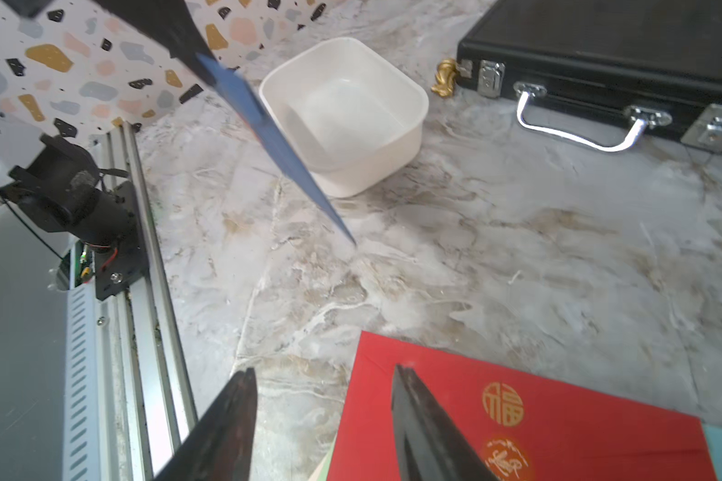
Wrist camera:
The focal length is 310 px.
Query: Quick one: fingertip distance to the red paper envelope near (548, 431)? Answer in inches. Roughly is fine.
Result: About 8in
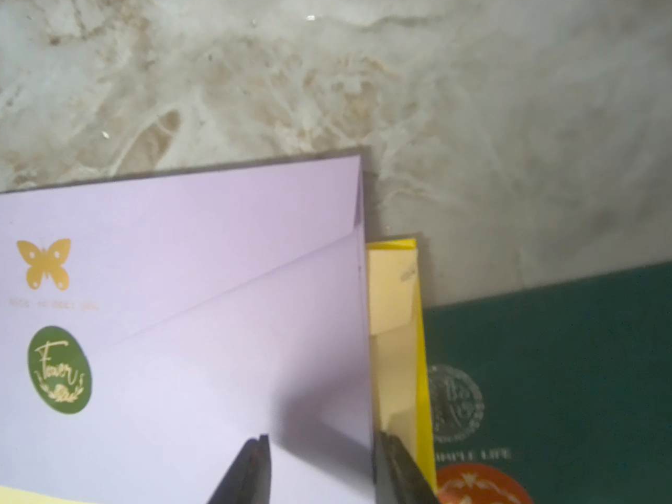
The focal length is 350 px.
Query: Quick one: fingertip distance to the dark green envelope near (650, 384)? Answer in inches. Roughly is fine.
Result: About 3in
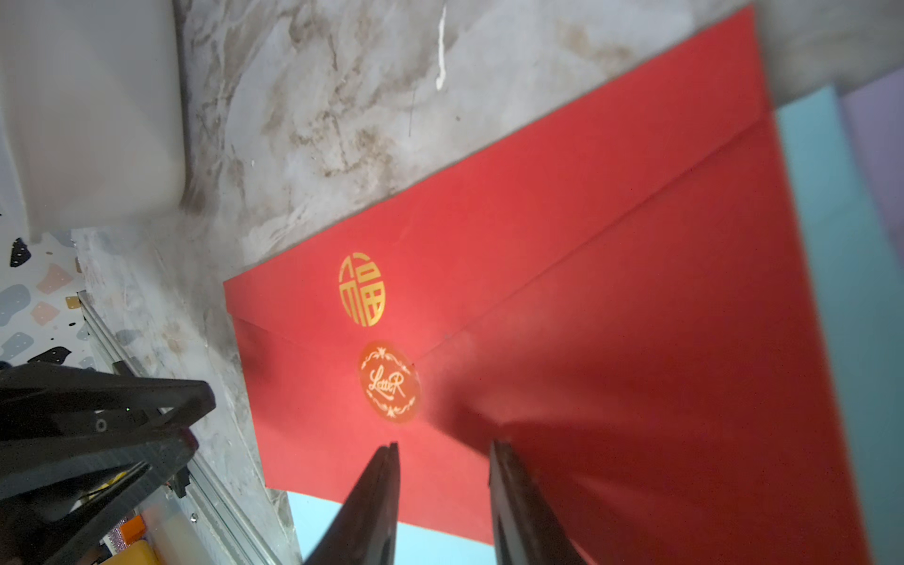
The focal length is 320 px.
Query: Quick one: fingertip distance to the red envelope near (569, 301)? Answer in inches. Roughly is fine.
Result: About 2in
